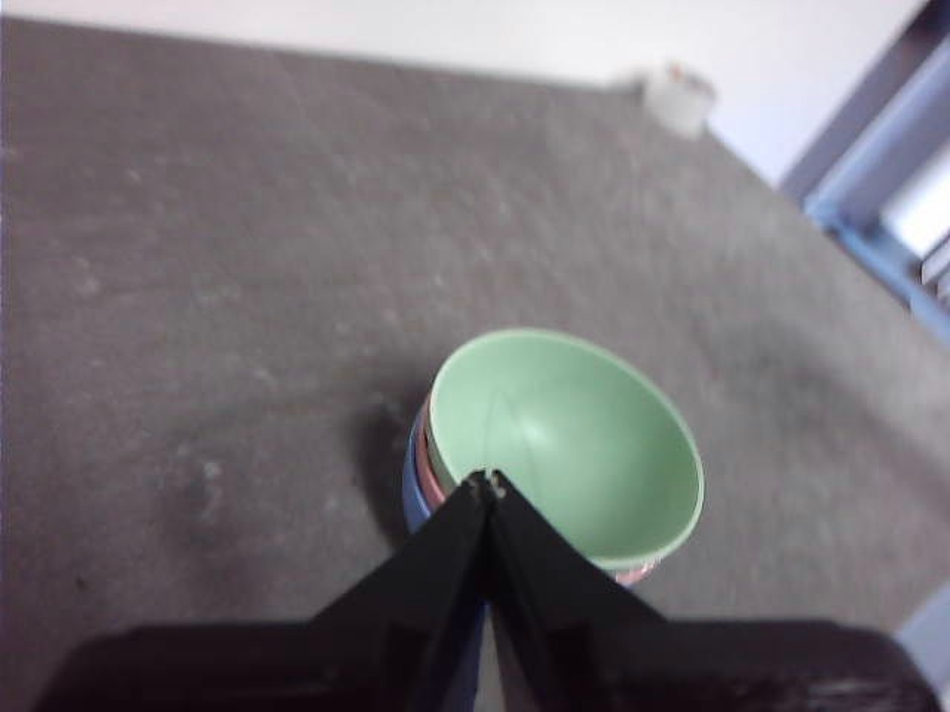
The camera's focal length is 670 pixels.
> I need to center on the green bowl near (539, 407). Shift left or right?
Right
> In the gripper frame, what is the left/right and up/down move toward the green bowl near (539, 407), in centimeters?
3.5 centimeters right, 11.3 centimeters down
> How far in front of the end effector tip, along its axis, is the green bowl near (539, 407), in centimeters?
28.6 centimeters
